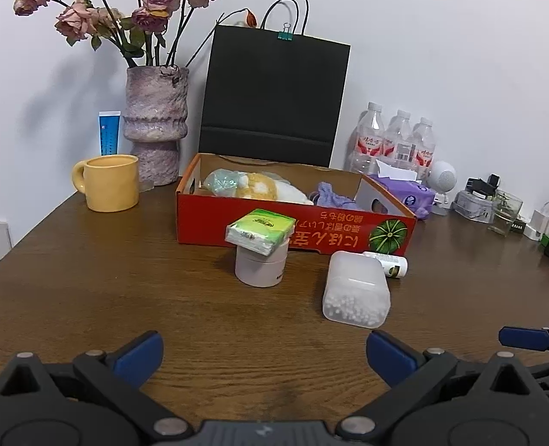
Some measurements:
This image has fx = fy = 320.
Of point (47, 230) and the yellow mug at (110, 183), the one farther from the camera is the yellow mug at (110, 183).
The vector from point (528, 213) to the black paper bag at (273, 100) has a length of 974 millimetres.
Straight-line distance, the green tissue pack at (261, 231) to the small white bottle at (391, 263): 189 millimetres.
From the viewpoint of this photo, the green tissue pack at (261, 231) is 309 millimetres away.
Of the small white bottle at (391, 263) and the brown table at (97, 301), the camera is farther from the small white bottle.
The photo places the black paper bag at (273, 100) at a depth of 565 millimetres.
